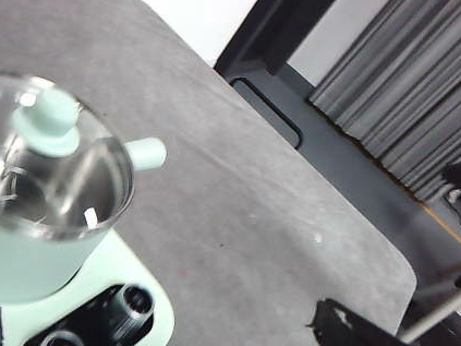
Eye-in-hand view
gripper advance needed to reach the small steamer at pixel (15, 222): 176 mm.
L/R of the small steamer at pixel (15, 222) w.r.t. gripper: Left.
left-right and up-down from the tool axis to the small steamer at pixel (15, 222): 90 mm to the left and 50 mm down.
